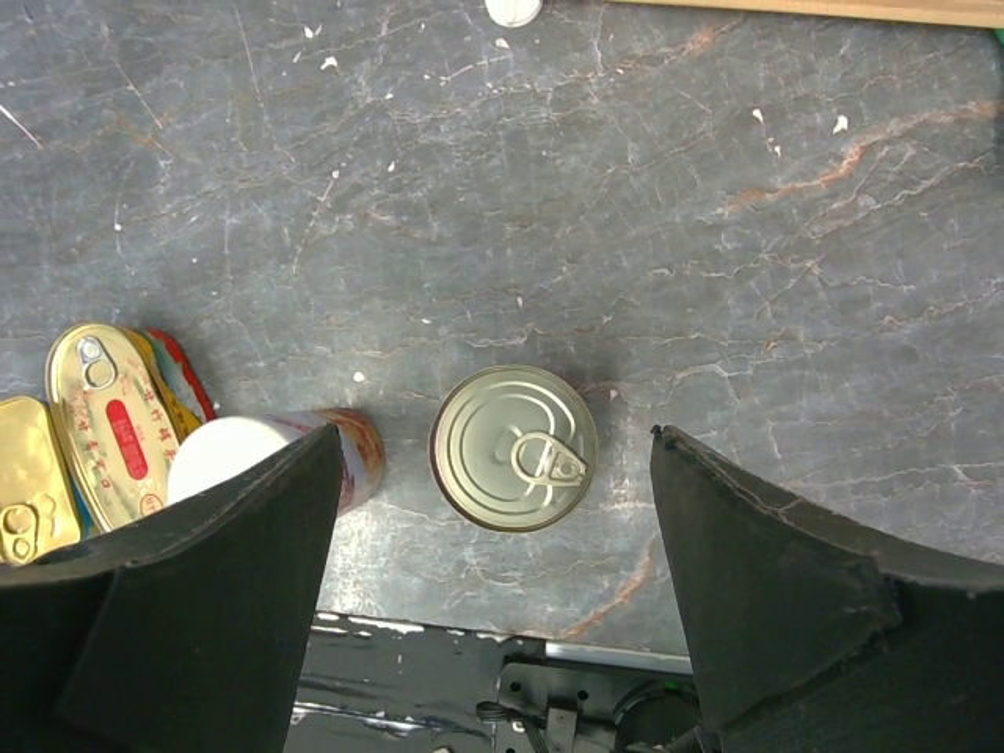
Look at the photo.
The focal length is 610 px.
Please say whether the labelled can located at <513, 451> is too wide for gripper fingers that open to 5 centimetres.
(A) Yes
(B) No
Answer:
(A)
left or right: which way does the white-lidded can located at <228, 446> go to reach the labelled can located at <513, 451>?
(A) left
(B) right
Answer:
(B)
